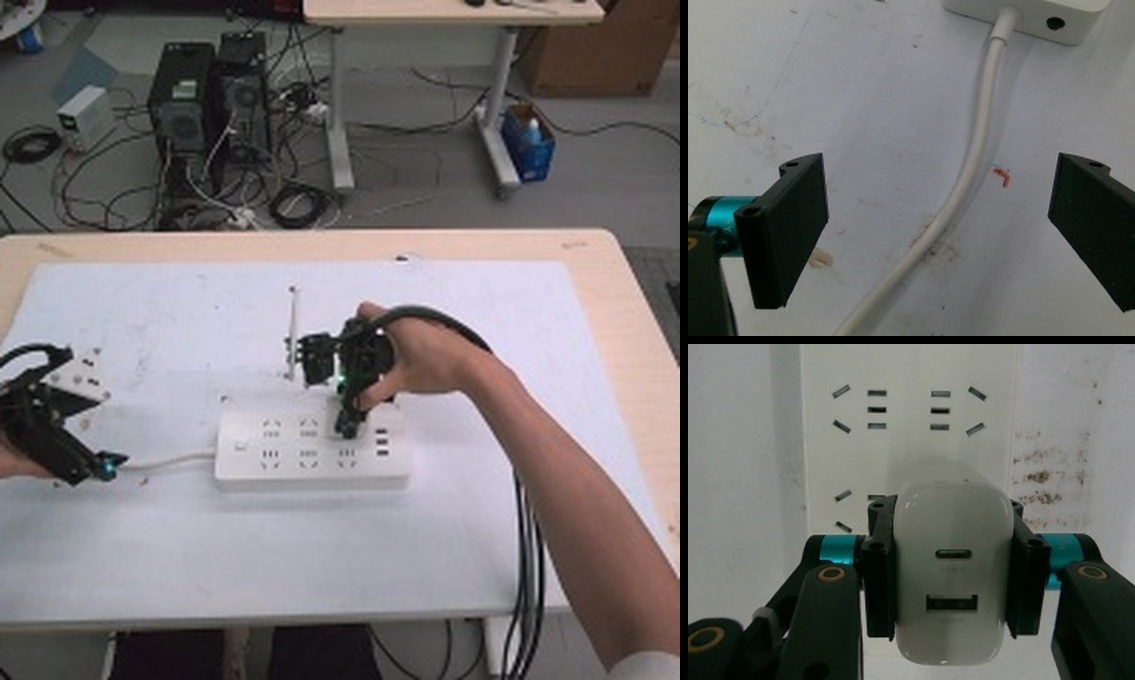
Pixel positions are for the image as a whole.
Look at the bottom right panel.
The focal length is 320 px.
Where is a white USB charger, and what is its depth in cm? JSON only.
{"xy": [953, 576], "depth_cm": 8.3}
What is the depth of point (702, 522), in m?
0.167
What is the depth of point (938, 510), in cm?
7.9
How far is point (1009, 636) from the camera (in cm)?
17.4
